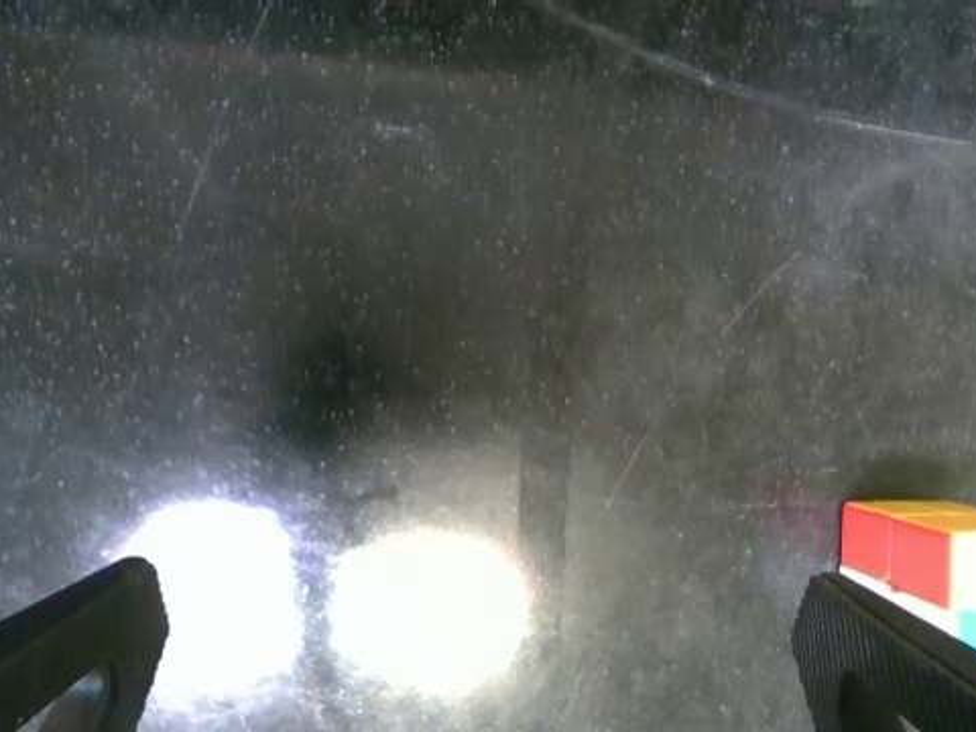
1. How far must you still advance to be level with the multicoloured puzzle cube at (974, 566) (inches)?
around 3.5 in
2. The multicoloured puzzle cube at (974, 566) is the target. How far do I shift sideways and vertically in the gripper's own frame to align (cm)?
right by 15.9 cm, down by 8.4 cm
